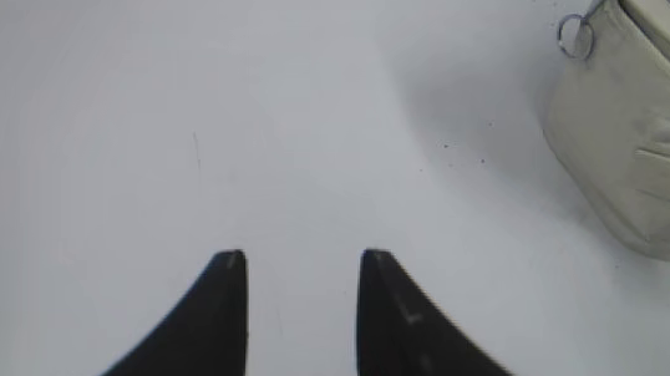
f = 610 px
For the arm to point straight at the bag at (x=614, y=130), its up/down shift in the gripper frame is 0.066 m down.
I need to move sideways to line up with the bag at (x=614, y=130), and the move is 0.201 m to the right.
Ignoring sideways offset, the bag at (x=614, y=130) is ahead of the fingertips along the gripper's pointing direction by 0.260 m.
